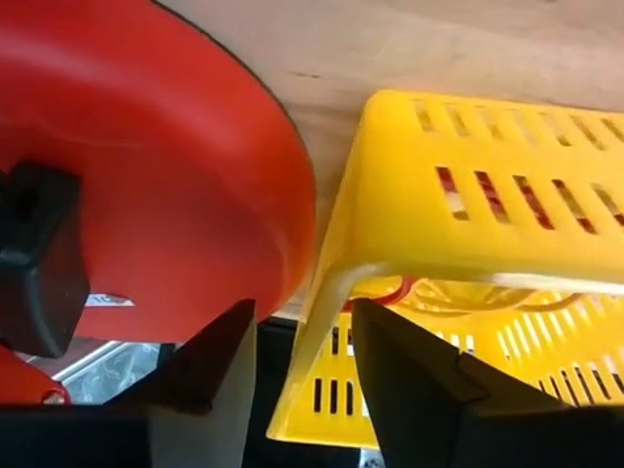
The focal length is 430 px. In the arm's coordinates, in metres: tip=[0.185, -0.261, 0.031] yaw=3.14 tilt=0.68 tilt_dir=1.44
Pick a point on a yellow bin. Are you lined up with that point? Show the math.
Yellow bin: at (504, 194)
Going straight down, the gripper lands at: (310, 251)
Offset right in the picture: about 0.030 m
Offset up in the picture: about 0.046 m
Picture right, in the arm's axes = (cos(yaw), sin(yaw)) = (cos(3.14), sin(3.14)) = (-1.000, 0.002)
Picture up, in the arm's axes = (-sin(yaw), cos(yaw)) = (-0.002, -1.000)
Move = offset right * picture right + offset up * picture up = 0.030 * (-1.000, 0.002) + 0.046 * (-0.002, -1.000) = (-0.030, -0.046) m
Target = tip + move = (0.185, -0.261) + (-0.030, -0.046) = (0.155, -0.307) m
Distance to move = sqrt((-0.030)^2 + (-0.046)^2) = 0.055 m
Lined up (within 0.02 m)? 0.055 >= 0.02, so no
